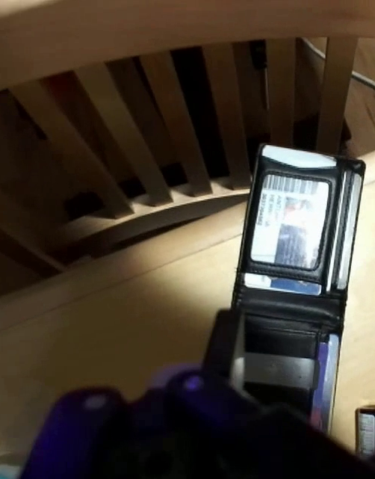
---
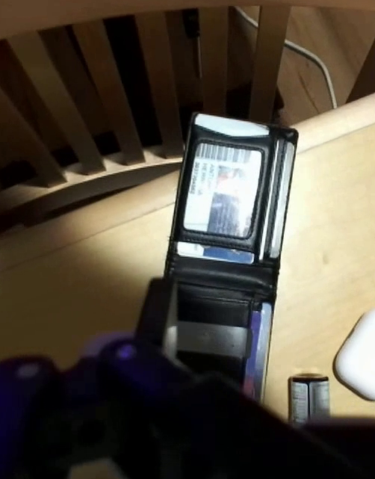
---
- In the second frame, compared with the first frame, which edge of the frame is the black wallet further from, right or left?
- Right.
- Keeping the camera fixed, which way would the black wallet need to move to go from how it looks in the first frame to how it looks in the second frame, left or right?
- Left.
